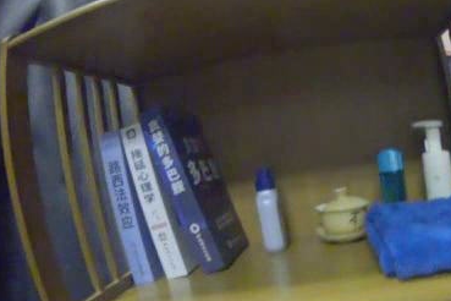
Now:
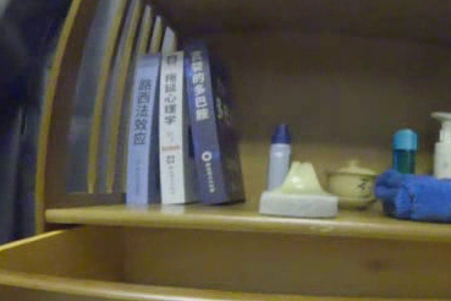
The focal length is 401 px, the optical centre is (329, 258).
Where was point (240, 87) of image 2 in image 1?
[213, 133]
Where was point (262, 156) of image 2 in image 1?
[250, 204]
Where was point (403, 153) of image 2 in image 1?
[391, 175]
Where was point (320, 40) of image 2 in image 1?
[280, 61]
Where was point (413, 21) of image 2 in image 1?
[370, 24]
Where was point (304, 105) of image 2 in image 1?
[282, 135]
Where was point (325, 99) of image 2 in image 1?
[302, 124]
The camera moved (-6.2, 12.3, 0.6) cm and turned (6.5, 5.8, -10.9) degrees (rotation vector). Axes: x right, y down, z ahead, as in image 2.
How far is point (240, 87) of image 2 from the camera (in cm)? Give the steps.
Match in image 1: (213, 133)
Lens distortion: too large to triangulate
Depth ≈ 63.7 cm
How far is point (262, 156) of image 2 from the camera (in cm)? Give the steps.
Match in image 1: (250, 204)
Lens distortion: too large to triangulate
Depth ≈ 66.4 cm
